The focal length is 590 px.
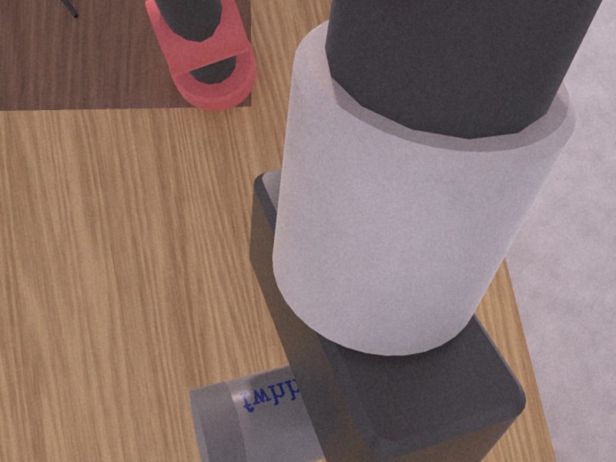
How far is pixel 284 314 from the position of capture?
0.726 feet

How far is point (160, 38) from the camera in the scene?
54.6 cm

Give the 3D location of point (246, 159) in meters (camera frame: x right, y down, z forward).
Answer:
(-0.072, -0.083, 0.682)

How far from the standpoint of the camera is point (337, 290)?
0.163 m

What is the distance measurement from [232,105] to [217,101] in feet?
0.084

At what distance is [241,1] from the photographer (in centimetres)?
70.7

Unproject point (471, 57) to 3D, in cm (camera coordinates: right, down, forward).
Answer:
(3.2, -3.3, 11.4)

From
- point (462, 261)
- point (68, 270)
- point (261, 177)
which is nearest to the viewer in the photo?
point (462, 261)

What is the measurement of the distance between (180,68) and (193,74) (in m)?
0.070

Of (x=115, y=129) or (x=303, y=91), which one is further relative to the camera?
(x=115, y=129)

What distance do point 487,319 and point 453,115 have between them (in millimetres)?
574

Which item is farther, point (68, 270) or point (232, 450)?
point (68, 270)

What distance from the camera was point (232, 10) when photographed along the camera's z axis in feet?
1.802

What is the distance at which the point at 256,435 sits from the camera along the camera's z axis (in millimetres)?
241

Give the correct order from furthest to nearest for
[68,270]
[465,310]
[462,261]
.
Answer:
[68,270]
[465,310]
[462,261]

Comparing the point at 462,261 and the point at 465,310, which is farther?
the point at 465,310

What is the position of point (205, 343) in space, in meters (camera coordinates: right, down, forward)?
(-0.114, 0.124, 0.653)

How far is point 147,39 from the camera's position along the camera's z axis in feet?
2.297

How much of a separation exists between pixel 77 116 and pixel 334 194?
0.624m

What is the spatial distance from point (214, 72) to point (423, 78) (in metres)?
0.542

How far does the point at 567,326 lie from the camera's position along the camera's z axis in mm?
1291

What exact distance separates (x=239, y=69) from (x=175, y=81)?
0.241ft

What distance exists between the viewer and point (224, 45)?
1.857 ft
